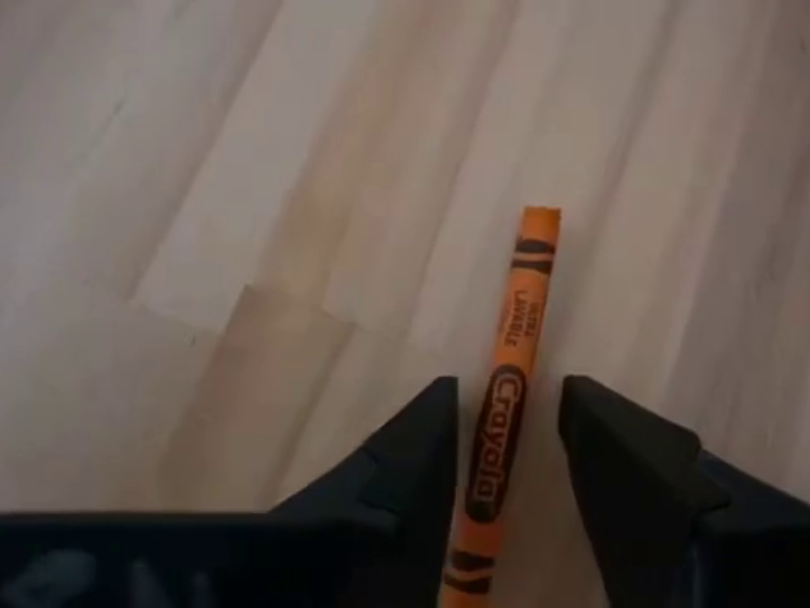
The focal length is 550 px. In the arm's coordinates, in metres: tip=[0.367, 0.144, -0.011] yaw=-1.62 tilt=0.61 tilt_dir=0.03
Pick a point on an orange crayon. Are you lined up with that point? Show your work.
Orange crayon: pixel (503, 404)
Going straight down, the gripper lands at: (523, 404)
Offset right in the picture ≈ -0.004 m
Offset up in the picture ≈ -0.001 m
Picture right, in the arm's axes = (cos(yaw), sin(yaw)) = (cos(-1.62), sin(-1.62)) = (-0.049, -0.999)
Picture up, in the arm's axes = (-sin(yaw), cos(yaw)) = (0.999, -0.049)
Move = offset right · picture right + offset up · picture up = -0.004 · (-0.049, -0.999) + (-0.001) · (0.999, -0.049) = (-0.001, 0.004) m
New position = tip + move = (0.367, 0.144) + (-0.001, 0.004) = (0.366, 0.148) m
Length of the move = √((-0.001)² + 0.004²) = 0.004 m
Lined up (within 0.02 m)? 0.004 < 0.02, so yes
